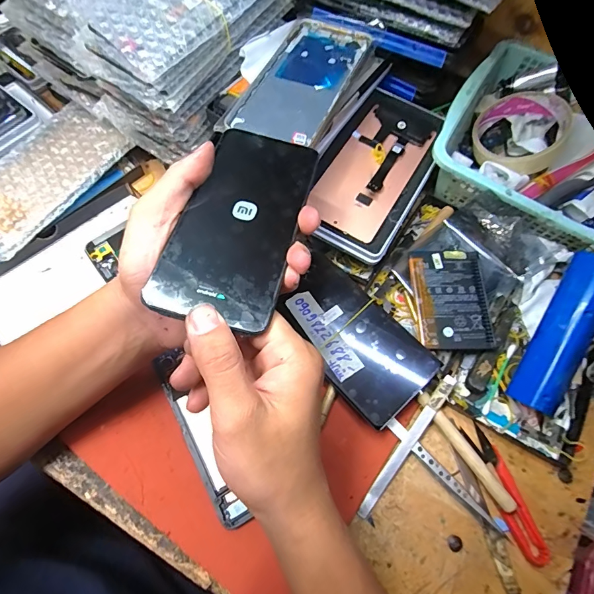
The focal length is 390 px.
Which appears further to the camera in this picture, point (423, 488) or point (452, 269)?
point (452, 269)

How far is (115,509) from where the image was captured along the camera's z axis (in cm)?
29.6

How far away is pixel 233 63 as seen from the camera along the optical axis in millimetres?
356

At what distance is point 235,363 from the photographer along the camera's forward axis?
0.647 feet

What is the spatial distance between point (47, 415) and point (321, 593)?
20.4cm

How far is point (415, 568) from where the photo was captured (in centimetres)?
28.8

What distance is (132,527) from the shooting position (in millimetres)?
291

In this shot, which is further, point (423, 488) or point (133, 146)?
point (133, 146)

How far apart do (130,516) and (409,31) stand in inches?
18.84

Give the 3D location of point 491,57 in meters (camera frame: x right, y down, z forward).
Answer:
(0.194, -0.238, 0.385)

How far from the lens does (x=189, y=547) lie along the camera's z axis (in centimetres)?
28.7

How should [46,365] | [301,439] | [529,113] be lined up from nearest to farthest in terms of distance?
[301,439]
[46,365]
[529,113]

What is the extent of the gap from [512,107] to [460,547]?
40.7 centimetres

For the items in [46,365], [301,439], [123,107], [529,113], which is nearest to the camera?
[301,439]

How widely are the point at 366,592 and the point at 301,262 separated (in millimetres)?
183

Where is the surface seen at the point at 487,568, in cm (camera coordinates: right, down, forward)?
(14.1, 20.2, 28.8)

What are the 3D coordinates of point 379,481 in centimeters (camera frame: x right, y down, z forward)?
(6.6, 14.7, 30.9)

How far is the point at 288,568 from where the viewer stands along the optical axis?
209mm

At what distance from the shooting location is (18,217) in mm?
356

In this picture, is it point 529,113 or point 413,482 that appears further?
point 529,113

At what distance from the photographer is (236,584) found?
0.280 m

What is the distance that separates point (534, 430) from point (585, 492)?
55 mm

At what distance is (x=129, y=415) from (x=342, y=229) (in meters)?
0.238
